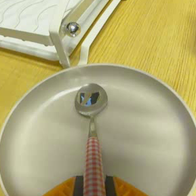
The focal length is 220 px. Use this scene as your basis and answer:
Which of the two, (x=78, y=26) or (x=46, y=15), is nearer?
(x=78, y=26)

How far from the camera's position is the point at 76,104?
236mm

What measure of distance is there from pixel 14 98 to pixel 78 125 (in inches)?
4.01

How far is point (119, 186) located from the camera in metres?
0.13

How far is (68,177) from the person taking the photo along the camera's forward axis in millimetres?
202

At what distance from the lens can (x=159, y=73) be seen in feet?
0.87

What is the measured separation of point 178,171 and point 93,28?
0.23 metres

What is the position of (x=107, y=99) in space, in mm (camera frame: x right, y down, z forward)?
(10, 3, 235)

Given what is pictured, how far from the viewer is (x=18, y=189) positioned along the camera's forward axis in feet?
0.61

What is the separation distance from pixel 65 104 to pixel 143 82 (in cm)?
9.0

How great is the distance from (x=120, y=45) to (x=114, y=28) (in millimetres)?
44

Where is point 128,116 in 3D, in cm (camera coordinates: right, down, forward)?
(3.2, 2.2, 22.9)

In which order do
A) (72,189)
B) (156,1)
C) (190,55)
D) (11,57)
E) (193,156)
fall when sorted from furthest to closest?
1. (156,1)
2. (11,57)
3. (190,55)
4. (193,156)
5. (72,189)

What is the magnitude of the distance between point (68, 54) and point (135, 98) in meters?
0.10

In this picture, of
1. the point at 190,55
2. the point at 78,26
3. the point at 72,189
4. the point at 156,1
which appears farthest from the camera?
the point at 156,1

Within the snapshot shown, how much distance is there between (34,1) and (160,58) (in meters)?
0.27

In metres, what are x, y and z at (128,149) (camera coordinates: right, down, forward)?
(0.030, 0.058, 0.210)

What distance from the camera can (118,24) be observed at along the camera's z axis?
0.33m

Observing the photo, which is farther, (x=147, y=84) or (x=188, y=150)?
(x=147, y=84)

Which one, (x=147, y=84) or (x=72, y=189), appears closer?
(x=72, y=189)

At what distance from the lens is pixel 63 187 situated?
5.06 inches

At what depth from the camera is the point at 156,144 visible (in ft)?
0.68

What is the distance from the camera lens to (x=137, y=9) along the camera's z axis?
1.139 feet
